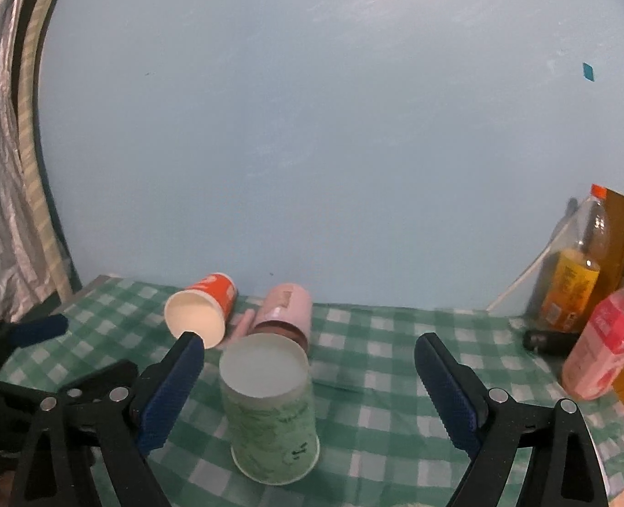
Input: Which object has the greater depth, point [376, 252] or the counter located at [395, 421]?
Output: point [376, 252]
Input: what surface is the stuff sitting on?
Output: table with green and white checked cloth
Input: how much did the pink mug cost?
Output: can't tell from a photo
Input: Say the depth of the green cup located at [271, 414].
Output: 15.5 centimetres
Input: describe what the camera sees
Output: A black gripper faces a checked tablecloth with a green cup standing up, a pink mug and a paper cup on their sides, and bottles at the right, all in front of a light blue wall.
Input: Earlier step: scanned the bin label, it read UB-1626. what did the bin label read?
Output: The bin label read UB-1626.
